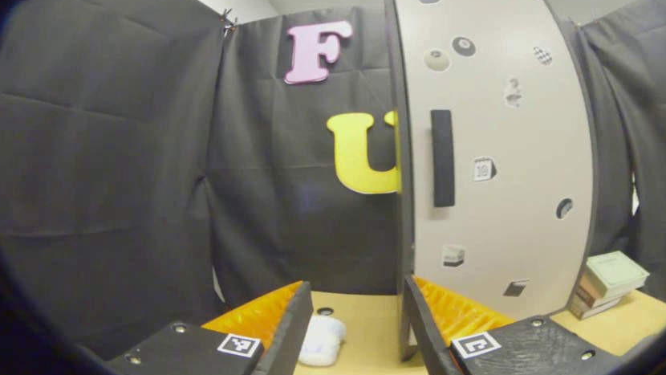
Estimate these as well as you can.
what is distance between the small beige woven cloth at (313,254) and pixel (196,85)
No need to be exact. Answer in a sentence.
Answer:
I can't find the small beige woven cloth in this picture.
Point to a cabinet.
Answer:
(496,141)
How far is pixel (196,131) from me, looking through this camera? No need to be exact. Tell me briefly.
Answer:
Roughly 88 cm.
